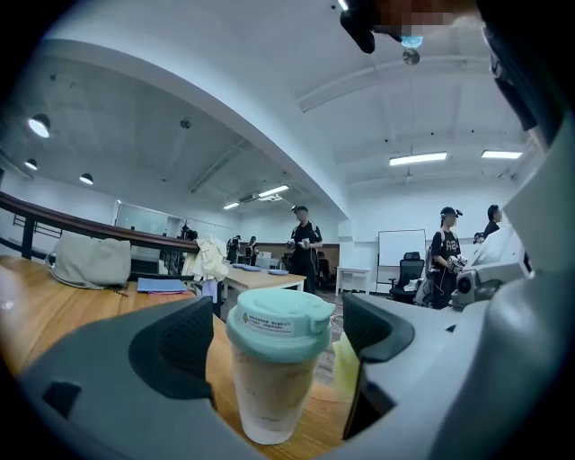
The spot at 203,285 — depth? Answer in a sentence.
The camera is 78 cm from the spot at 203,285.
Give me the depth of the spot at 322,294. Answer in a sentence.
The spot at 322,294 sits about 337 cm away.
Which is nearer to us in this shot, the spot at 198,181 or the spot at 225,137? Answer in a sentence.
The spot at 225,137 is nearer.
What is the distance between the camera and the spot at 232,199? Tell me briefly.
564 cm, roughly.
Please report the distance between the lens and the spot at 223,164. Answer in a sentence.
The depth is 343 cm.
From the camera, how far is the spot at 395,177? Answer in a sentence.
The spot at 395,177 sits about 299 cm away.
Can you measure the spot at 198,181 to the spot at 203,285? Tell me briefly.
Roughly 486 cm.
